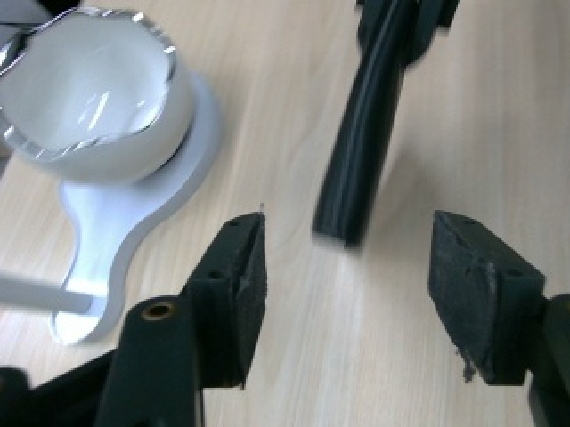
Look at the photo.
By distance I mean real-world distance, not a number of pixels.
The distance of the spot at pixel x=510, y=273 from the spot at pixel x=216, y=381 is about 6.1 cm.
A string stretched from the spot at pixel x=326, y=34 to the spot at pixel x=2, y=338 would measure 37.9 cm.
Looking at the spot at pixel x=216, y=381 and the spot at pixel x=453, y=48, the camera sits closer to the spot at pixel x=216, y=381.
Of the spot at pixel x=510, y=273 and the spot at pixel x=326, y=34, the one nearer the lens is the spot at pixel x=510, y=273.
The spot at pixel x=104, y=294 sits 30.3 cm from the camera.
